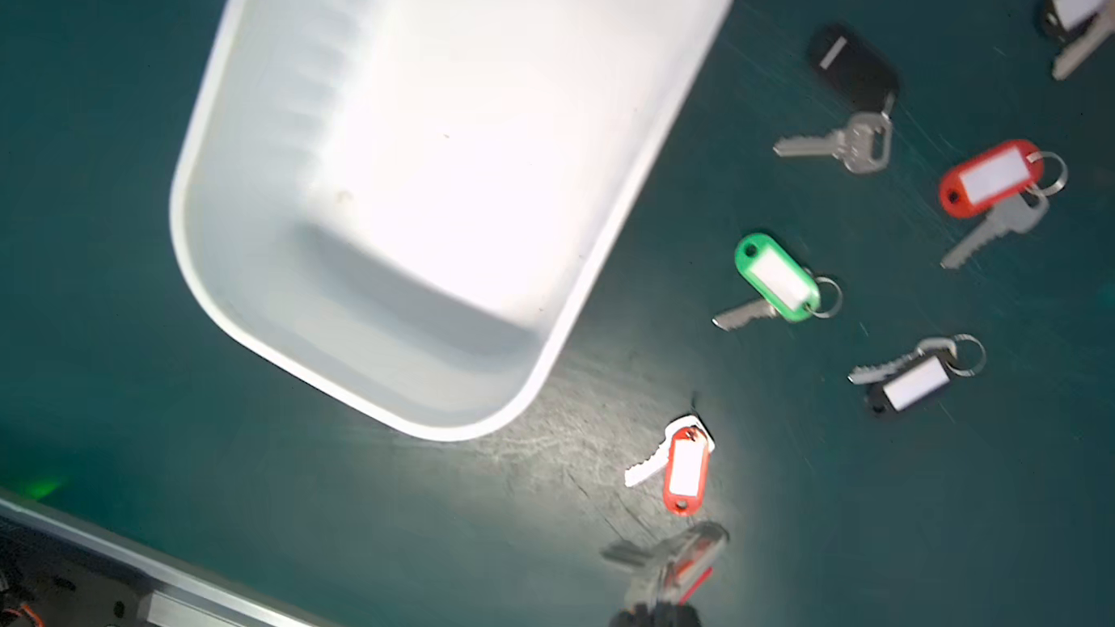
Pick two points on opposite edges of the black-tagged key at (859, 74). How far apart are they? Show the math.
True span ≈ 4.8 cm
Edge pixels: (814, 35), (893, 104)
Span in pixels = √((893 − 814)² + (104 − 35)²) = 105 px
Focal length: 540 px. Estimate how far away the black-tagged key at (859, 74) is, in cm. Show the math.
Distance from the camera = focal length × true span / span in pixels = 540 × 4.8 / 105 = 24.7 cm
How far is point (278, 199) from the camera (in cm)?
24.8
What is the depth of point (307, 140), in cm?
25.2
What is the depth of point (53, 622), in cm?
32.5
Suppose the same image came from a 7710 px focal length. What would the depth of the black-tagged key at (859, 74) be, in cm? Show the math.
Distance from the camera = focal length × true span / span in pixels = 7710 × 4.8 / 105 = 352.5 cm
